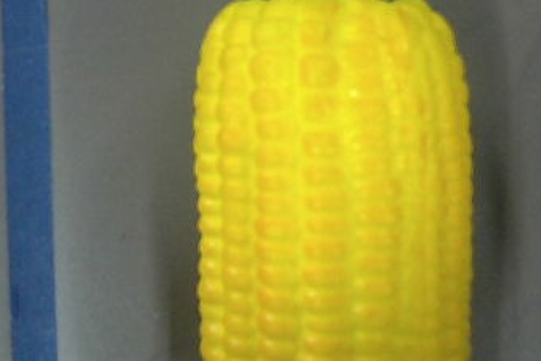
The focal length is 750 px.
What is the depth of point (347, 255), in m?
0.122
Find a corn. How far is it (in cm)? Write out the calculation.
Pixel: (333, 121)
Edges: (201, 230), (469, 230)
Apparent size = 469 - 201 = 268 px
Actual size ≈ 4.8 cm
Distance = focal length × actual size / apparent size = 750 × 4.8 / 268 = 13.4 cm
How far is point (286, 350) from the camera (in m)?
0.124
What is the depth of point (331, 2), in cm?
12.7
